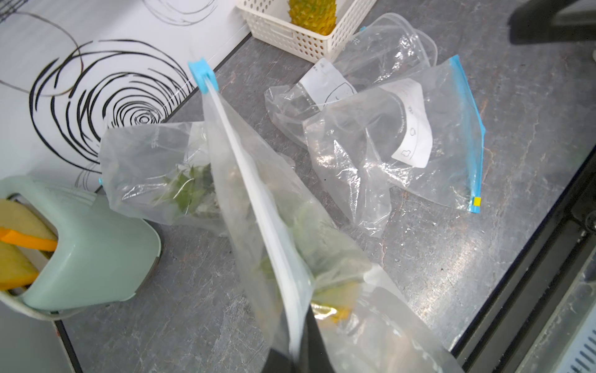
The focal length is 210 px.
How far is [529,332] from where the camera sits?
11.62 inches

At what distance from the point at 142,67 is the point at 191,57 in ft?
0.375

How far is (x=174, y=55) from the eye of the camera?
1.601 ft

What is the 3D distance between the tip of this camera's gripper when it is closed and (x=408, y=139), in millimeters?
246

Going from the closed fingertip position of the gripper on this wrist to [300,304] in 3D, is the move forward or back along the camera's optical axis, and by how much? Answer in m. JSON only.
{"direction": "back", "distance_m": 0.024}

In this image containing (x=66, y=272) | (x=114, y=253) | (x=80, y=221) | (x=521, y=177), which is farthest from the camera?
(x=521, y=177)

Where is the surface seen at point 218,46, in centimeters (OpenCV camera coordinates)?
(-20.5, -35.0, 54.7)

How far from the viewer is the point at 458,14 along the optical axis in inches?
18.23

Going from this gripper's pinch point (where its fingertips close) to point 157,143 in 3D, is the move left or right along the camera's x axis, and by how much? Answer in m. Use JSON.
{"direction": "left", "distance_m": 0.181}

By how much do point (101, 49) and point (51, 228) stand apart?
1.033 ft

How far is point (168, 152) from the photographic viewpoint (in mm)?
290

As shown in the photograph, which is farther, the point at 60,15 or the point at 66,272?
the point at 60,15

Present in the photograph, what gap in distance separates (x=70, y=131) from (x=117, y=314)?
1.181ft

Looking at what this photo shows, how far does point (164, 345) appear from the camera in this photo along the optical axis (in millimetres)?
375

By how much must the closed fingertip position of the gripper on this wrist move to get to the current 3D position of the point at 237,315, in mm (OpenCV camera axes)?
(-103, 159, 273)

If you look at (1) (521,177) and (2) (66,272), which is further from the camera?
(1) (521,177)

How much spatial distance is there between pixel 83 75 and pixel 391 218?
0.625 metres

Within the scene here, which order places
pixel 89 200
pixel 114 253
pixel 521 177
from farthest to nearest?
pixel 89 200 → pixel 521 177 → pixel 114 253

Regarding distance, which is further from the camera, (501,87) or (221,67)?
(221,67)

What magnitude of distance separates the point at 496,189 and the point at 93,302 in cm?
68.5

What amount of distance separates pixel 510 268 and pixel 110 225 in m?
0.638

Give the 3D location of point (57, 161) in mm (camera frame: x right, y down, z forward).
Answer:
(-502, -55, 438)

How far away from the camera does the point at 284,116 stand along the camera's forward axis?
39.3cm

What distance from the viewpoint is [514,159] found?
361 mm

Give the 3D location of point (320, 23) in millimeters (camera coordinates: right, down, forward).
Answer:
(50, -316, 425)

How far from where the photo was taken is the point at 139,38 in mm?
424

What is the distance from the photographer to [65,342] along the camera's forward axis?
16.32 inches
